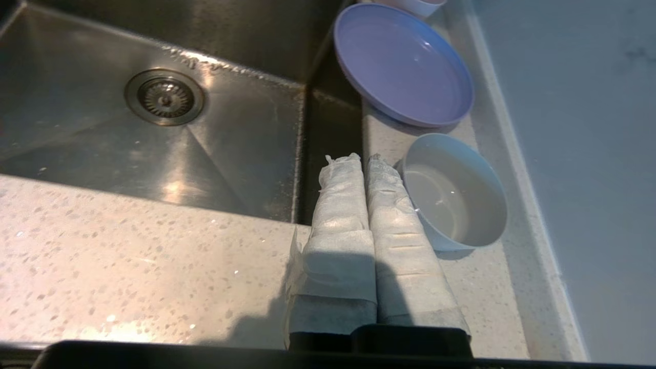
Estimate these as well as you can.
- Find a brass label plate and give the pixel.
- Can't see any brass label plate.
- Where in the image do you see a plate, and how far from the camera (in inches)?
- column 402, row 63, 17 inches
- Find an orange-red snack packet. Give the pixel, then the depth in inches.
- Orange-red snack packet not found.
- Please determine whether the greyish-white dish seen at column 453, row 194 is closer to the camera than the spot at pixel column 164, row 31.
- Yep.
